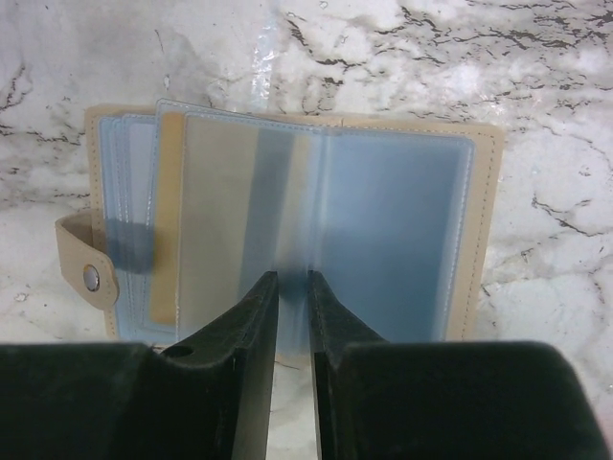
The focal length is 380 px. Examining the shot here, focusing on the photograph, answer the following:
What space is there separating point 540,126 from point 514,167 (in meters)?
0.016

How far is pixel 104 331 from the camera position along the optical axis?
175 millimetres

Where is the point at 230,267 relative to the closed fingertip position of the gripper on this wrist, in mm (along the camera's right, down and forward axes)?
(-25, -5, 1)

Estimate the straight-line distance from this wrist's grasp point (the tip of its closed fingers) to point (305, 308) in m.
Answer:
0.013

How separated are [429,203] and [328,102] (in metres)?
0.053

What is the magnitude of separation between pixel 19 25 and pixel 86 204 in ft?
0.235

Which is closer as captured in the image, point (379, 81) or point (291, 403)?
point (379, 81)

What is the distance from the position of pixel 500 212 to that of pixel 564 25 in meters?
0.066

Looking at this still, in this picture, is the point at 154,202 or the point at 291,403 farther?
the point at 291,403

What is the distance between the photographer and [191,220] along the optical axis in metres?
0.147

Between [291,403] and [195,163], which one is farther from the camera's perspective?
[291,403]

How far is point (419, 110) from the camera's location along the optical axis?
136mm

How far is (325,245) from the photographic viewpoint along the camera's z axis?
0.145 meters

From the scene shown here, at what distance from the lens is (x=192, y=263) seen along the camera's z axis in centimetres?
15.2

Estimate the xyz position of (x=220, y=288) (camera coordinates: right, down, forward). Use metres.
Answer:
(-0.036, 0.023, 0.153)

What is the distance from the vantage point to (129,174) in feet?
0.482

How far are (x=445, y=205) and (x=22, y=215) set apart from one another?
0.586 feet

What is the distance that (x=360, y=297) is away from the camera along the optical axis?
149mm

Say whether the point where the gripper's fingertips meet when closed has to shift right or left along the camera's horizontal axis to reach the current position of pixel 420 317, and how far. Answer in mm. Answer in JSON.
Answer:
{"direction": "right", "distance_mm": 50}

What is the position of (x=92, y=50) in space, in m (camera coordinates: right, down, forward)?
(-0.083, -0.070, 0.143)

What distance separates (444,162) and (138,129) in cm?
11.5

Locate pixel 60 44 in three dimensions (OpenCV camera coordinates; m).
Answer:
(-0.096, -0.073, 0.144)

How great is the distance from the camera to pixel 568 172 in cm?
13.6

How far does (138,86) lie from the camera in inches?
5.70

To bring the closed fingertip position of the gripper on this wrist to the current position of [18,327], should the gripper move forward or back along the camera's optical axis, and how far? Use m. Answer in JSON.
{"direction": "forward", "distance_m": 0.031}
